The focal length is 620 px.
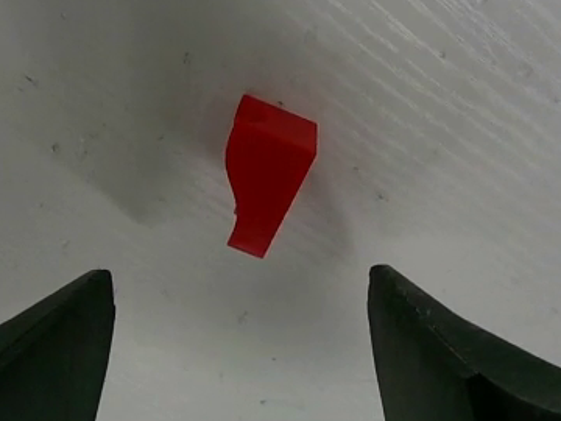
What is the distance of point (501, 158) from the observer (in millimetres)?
149

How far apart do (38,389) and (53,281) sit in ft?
0.278

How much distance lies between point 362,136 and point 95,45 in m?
0.065

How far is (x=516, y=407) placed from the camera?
0.066 meters

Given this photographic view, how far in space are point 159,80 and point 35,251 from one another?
6.6 centimetres

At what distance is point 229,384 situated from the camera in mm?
196

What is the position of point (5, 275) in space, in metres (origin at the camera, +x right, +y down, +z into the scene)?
(-0.080, 0.019, 0.176)

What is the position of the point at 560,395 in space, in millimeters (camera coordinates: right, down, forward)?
(32, 21, 72)

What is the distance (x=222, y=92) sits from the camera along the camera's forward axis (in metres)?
0.143

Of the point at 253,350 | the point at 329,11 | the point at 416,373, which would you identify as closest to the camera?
the point at 416,373

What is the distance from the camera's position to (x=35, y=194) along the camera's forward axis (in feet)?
0.527

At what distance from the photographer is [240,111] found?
0.446ft

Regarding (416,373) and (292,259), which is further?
(292,259)

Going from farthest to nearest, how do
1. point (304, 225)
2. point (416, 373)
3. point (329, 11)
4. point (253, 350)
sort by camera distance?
point (253, 350) → point (304, 225) → point (329, 11) → point (416, 373)

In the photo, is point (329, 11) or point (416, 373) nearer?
point (416, 373)

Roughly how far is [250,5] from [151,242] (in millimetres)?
70

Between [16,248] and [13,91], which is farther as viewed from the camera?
[16,248]

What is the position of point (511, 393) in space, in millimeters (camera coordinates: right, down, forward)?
(27, 21, 72)

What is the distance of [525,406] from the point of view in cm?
6.5

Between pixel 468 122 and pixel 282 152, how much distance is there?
0.148ft

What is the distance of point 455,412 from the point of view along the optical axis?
3.29 inches

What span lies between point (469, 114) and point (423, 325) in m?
0.061

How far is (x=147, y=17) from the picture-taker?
0.439 ft
